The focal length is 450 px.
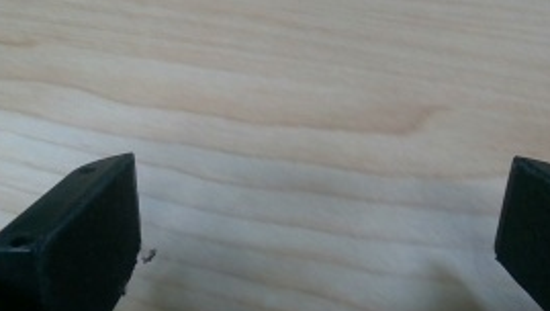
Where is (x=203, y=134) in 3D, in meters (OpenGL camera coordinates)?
(-0.021, 0.006, -0.131)

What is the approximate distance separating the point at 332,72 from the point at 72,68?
85 millimetres

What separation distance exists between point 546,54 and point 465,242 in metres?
0.081

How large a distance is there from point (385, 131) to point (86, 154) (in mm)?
87

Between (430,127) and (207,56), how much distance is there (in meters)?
0.075

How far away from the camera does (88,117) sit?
0.437 feet

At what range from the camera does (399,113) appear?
5.38 inches

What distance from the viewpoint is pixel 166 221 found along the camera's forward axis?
0.379ft

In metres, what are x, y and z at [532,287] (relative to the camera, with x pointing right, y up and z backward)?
(0.049, -0.025, -0.084)

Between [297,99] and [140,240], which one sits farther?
[297,99]

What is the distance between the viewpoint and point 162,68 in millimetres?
145

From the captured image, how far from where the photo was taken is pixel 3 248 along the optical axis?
0.060 metres

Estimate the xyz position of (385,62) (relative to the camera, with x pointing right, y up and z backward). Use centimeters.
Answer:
(3.7, 3.1, -14.8)

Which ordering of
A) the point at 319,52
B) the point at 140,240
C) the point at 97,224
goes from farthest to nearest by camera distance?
1. the point at 319,52
2. the point at 140,240
3. the point at 97,224

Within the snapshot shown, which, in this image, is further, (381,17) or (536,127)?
(381,17)

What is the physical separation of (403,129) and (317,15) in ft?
0.183

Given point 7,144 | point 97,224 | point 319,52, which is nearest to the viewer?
point 97,224

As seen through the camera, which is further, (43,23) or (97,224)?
(43,23)

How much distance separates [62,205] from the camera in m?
0.071

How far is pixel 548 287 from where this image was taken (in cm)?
8.0

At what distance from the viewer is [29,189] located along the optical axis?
120 millimetres

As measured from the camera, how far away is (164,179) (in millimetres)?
122
